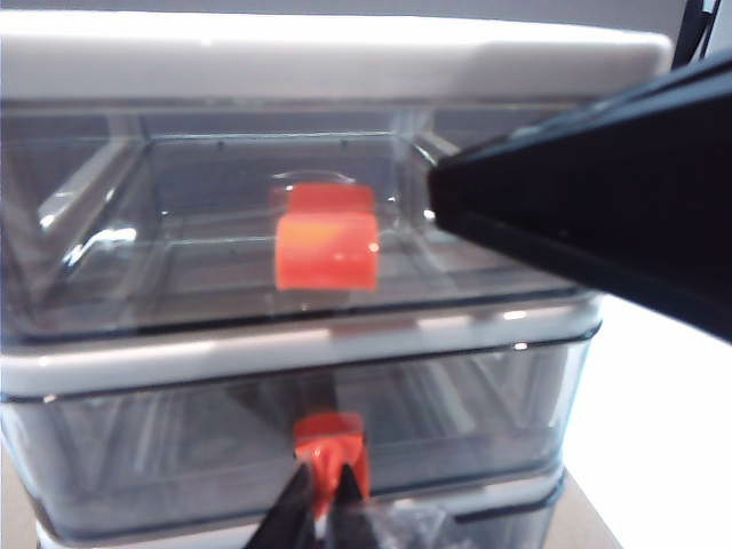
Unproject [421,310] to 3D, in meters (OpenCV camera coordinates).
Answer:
(0.009, 0.007, 0.105)

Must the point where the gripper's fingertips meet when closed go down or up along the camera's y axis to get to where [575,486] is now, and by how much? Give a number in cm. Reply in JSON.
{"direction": "down", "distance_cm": 4.4}

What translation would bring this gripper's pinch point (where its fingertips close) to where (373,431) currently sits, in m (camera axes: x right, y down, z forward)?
(0.009, -0.004, 0.018)

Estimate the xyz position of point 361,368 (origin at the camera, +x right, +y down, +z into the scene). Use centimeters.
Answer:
(-0.3, 1.9, 10.4)

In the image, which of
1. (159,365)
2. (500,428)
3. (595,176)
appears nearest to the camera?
(595,176)

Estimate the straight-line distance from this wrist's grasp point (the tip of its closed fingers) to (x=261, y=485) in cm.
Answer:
2.4

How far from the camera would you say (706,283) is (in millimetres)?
71

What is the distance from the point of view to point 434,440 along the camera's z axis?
118 mm

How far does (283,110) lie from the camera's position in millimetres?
84

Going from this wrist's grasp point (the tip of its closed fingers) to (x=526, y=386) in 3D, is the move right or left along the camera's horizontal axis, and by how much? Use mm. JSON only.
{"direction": "right", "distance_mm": 43}

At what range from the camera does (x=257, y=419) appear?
4.11 inches

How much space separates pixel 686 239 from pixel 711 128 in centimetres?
1.5

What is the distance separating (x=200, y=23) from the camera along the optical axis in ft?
0.253

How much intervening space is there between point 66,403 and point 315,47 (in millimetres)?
76

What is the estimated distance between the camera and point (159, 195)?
0.280 feet

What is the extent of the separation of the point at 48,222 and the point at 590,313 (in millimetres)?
104

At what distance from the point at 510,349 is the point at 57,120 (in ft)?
0.302

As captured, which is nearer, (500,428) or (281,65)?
(281,65)

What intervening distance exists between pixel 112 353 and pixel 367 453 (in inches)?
2.21

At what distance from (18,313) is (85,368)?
0.047ft

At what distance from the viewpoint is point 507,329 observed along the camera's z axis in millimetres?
108

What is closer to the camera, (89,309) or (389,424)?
(89,309)

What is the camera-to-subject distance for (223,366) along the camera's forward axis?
0.319ft

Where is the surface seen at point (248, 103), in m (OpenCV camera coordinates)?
(-0.020, -0.027, 0.082)

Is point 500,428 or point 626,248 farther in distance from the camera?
point 500,428

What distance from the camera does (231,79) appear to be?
8.0 centimetres

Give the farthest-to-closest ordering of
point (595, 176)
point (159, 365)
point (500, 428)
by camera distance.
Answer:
point (500, 428) > point (159, 365) > point (595, 176)
